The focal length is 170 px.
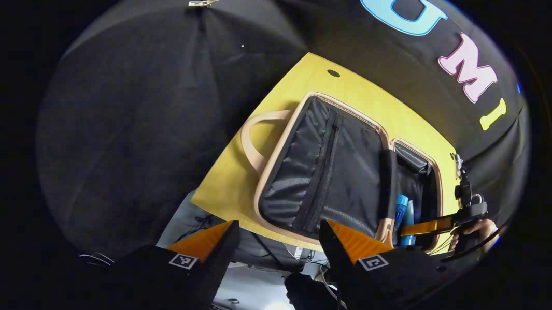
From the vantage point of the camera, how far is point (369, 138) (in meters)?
0.348

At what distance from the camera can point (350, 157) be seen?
313 mm

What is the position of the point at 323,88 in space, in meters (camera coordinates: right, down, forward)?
(0.159, -0.254, 0.510)

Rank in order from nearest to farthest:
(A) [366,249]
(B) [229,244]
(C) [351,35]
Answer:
(A) [366,249]
(B) [229,244]
(C) [351,35]

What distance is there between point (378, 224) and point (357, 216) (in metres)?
0.057

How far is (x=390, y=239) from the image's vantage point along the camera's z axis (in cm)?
21.8

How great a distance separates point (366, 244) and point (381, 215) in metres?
0.230

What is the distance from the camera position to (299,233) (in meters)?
0.220

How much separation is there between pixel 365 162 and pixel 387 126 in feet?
1.003

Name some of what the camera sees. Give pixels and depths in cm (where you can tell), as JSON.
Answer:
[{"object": "suitcase", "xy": [334, 177], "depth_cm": 28.3}, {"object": "yellow table", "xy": [240, 177]}, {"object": "tan looped handle", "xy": [256, 141]}]

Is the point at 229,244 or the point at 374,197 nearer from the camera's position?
the point at 229,244

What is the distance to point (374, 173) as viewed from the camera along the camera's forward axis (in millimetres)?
309

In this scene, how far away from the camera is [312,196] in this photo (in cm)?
25.8

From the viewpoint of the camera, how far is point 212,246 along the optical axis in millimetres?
88

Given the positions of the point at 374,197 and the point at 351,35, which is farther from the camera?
the point at 351,35

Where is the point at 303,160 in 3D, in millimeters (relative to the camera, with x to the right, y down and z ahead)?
(46, 11, 279)

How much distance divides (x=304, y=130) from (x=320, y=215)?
0.174 m

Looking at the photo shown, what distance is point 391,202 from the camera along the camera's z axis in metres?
0.258
